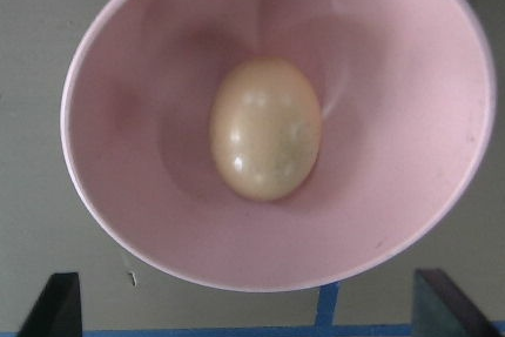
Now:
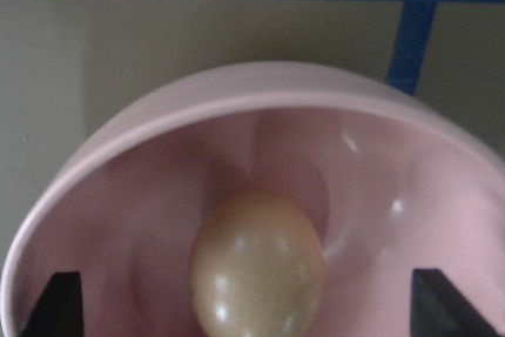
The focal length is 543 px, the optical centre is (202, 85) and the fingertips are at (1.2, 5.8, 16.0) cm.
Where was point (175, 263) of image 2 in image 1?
[196, 133]
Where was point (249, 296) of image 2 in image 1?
[257, 143]
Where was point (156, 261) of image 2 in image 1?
[181, 128]
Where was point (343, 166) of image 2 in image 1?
[336, 43]
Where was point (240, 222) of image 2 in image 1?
[248, 81]
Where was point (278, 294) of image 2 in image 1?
[281, 142]
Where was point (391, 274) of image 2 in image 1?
[379, 132]
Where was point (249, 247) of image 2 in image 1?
[256, 101]
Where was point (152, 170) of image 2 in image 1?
[175, 46]
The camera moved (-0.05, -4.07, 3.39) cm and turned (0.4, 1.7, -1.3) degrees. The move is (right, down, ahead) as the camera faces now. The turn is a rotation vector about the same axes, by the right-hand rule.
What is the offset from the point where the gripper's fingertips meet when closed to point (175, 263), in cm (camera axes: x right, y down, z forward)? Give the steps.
Match in image 1: (196, 133)
Lens distortion: small
Corrected for the turn = (196, 133) rotated by (-0.4, -1.7, 1.3) degrees = (179, 137)
Shift in y = 137 - 263 = -126 px
Pixels from centre = 137 - 85 = 52 px
Depth = (focal length * move down - pixels from centre * move ahead) / shift = (543 * (-4.07) - 52 * 3.39) / (-126) = (-2210.01 - 176.28) / (-126) = -2386.29 / (-126) = 18.9 cm
Right of the camera = (x - centre x) * depth / focal length = (175 - 202) * 18.9 / 543 = -0.9 cm
Down from the camera = (y - centre y) * depth / focal length = (263 - 85) * 18.9 / 543 = 6.2 cm
From the fingertips = (right, down, depth) - fingertips = (-0.9, 6.2, 18.9) - (1.2, 5.8, 16.0) = (-2.1, 0.4, 2.9) cm
Is that point where the fingertips would close? no
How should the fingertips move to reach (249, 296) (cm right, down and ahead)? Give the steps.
Match in image 1: (257, 143)
Lens distortion: small
Corrected for the turn = (257, 143) rotated by (-0.4, -1.7, 1.3) degrees = (239, 148)
Shift in y = 148 - 296 = -148 px
Pixels from centre = 148 - 85 = 63 px
Depth = (focal length * move down - pixels from centre * move ahead) / shift = (543 * (-4.07) - 63 * 3.39) / (-148) = (-2210.01 - 213.57) / (-148) = -2423.58 / (-148) = 16.4 cm
Right of the camera = (x - centre x) * depth / focal length = (249 - 202) * 16.4 / 543 = 1.4 cm
Down from the camera = (y - centre y) * depth / focal length = (296 - 85) * 16.4 / 543 = 6.4 cm
From the fingertips = (right, down, depth) - fingertips = (1.4, 6.4, 16.4) - (1.2, 5.8, 16.0) = (0.2, 0.6, 0.4) cm
Is that point where the fingertips would close? yes
